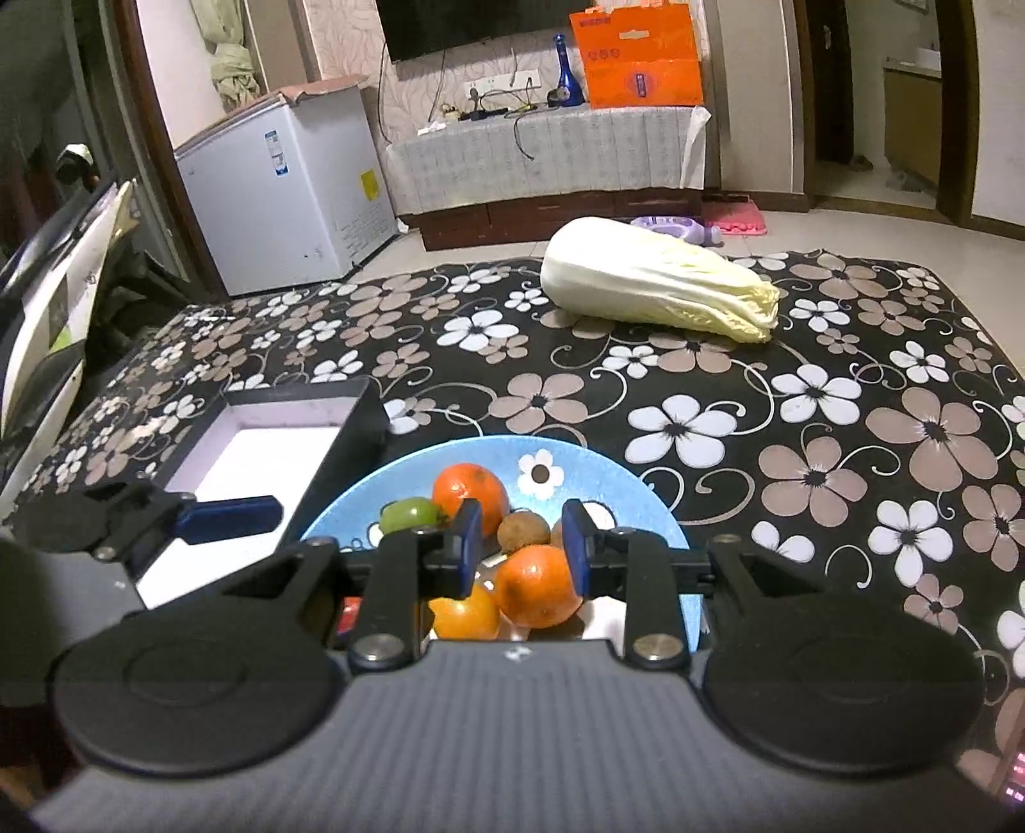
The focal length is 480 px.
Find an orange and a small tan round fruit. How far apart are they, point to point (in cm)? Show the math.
Orange: at (535, 594), depth ≈ 18.5 cm
Small tan round fruit: at (524, 527), depth ≈ 22.4 cm
Gap across the image ≈ 1.9 cm
Depth gap = 22.4 - 18.5 = 3.9 cm
Total distance = √(gap across the image² + depth gap²) = √(1.9² + 3.9²) = 4.3 cm
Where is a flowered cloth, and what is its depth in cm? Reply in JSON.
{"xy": [863, 443], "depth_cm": 24.6}
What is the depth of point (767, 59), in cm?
136.7
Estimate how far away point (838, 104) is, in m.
2.097
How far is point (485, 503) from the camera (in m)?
0.231
